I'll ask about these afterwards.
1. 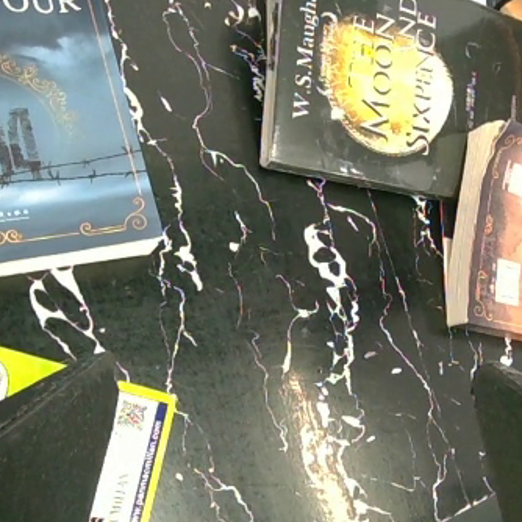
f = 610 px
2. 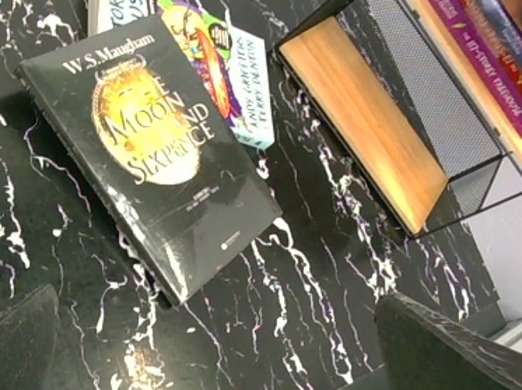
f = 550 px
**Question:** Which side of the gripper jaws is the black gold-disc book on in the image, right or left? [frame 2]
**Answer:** left

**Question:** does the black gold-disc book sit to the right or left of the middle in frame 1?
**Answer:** right

